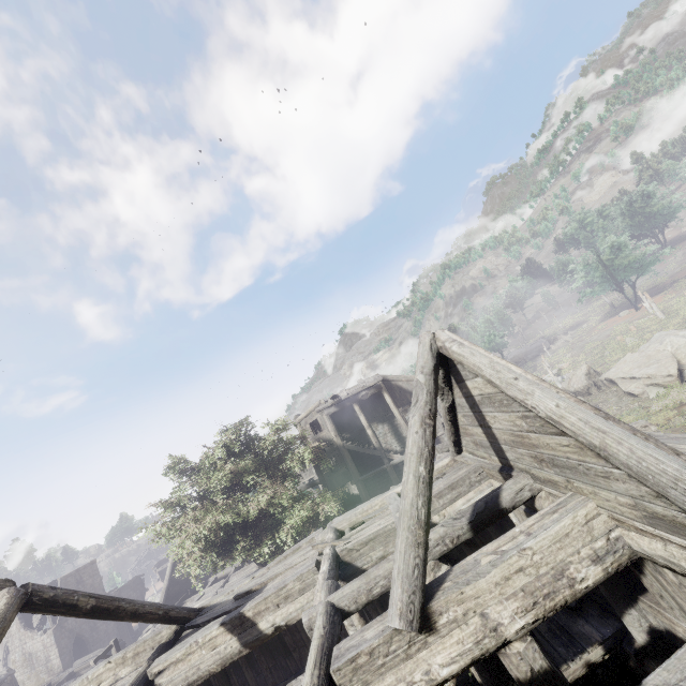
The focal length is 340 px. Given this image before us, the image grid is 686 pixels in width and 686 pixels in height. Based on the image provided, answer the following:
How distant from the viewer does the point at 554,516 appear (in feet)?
15.6

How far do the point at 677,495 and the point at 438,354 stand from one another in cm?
399

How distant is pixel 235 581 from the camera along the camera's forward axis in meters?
23.7

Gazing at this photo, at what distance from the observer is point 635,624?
5.60m

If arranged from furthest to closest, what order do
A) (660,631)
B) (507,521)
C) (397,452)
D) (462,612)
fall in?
(397,452) → (507,521) → (660,631) → (462,612)

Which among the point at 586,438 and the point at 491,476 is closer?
the point at 586,438

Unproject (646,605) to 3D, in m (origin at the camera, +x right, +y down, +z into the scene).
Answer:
(4.74, 4.09, 5.35)

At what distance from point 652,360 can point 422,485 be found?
22589 millimetres

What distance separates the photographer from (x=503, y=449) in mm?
6867

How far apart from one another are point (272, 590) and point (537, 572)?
6.24 meters

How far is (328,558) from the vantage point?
26.2ft

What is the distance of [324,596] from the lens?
6.22 m

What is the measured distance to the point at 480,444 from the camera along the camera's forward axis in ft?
26.6

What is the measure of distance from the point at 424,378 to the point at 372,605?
811 cm

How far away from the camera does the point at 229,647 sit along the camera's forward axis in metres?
7.73

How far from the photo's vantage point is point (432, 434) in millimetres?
5656

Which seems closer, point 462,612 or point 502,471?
point 462,612

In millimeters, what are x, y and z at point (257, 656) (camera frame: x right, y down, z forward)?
(-2492, 9169, 10031)

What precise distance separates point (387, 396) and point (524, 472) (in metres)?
18.0

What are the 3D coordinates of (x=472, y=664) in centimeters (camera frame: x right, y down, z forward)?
(160, 397, 425)

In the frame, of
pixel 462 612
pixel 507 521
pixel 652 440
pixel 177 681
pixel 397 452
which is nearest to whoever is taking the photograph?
pixel 652 440

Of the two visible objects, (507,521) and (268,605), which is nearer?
(268,605)

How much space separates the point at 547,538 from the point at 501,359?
8.15ft
